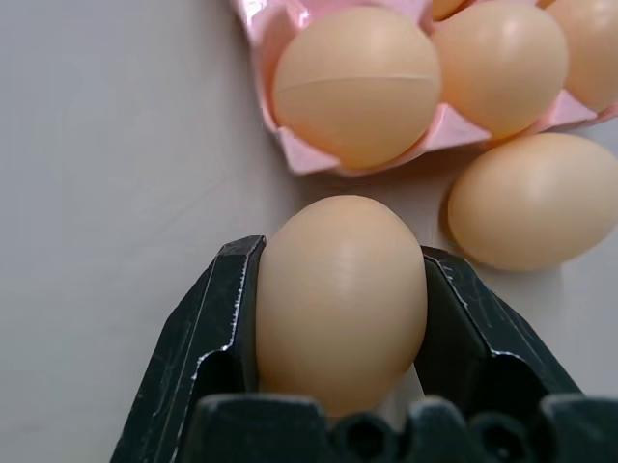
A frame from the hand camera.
Next: point (323, 30) or point (544, 299), which is closer to the camera?
A: point (544, 299) B: point (323, 30)
B: point (323, 30)
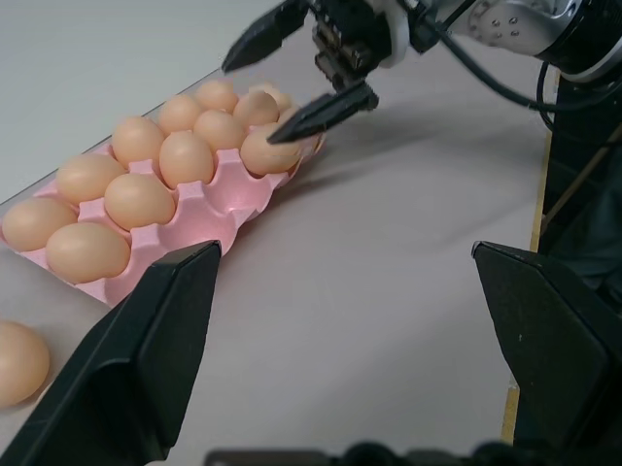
Next: point (235, 439) or point (295, 312), which is closer to the camera?
A: point (235, 439) B: point (295, 312)
A: point (235, 439)
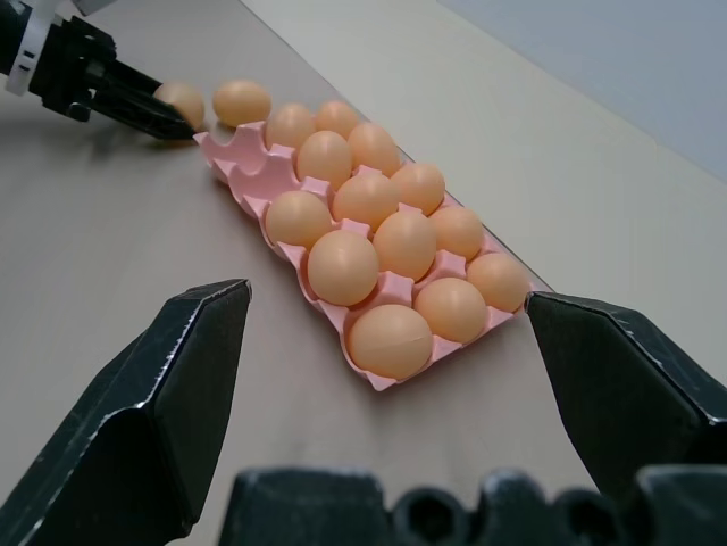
Next: point (182, 493) or point (257, 213), which is closer to the camera?
A: point (257, 213) B: point (182, 493)
B: point (182, 493)
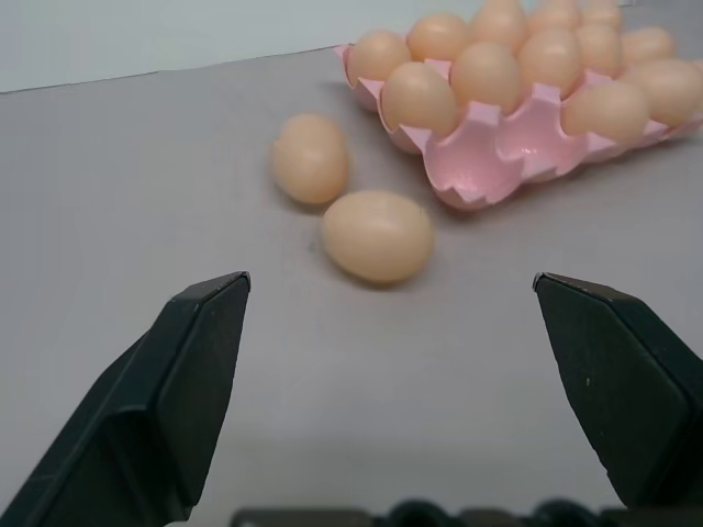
Next: point (198, 251) or point (654, 503), which is closer to the camera?
A: point (198, 251) B: point (654, 503)
B: point (654, 503)
